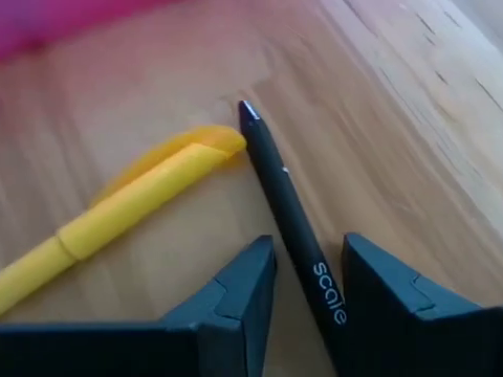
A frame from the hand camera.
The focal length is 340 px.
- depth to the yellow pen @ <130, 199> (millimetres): 92
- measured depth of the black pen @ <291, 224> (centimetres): 9
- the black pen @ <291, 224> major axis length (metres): 0.07
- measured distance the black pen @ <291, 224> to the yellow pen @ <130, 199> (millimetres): 44
